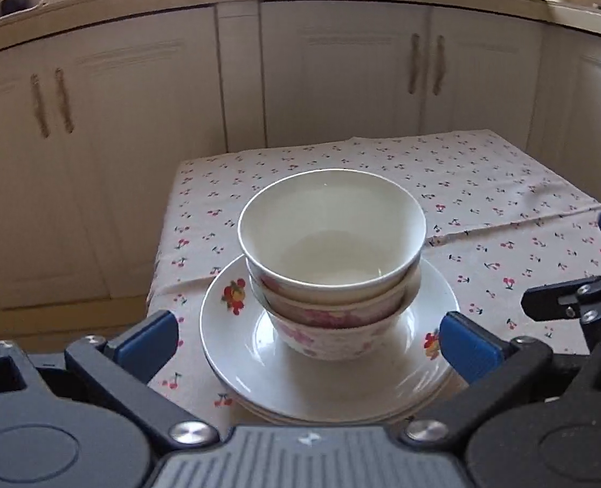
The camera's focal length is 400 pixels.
Pick the farther one: pixel (60, 211) or pixel (365, 239).
Answer: pixel (60, 211)
Report the depth value at pixel (585, 318). (Unit: cm) Round it.
Answer: 12
How much farther away does pixel (3, 264) sit than pixel (17, 143) in cm? Round it.
Answer: 15
Tell me how far into the scene pixel (546, 162) sits, measured from the camera. (Unit: cm) Round it.
Answer: 95
i need the depth for pixel (501, 267)
(Unit: cm) Round it.
Answer: 36
How much is the distance from pixel (546, 162) to pixel (365, 239) in cm? Round it.
Answer: 96
If you measured straight from pixel (17, 143) to pixel (501, 267) with a ruler, what would you get in cm? Round it.
Answer: 92
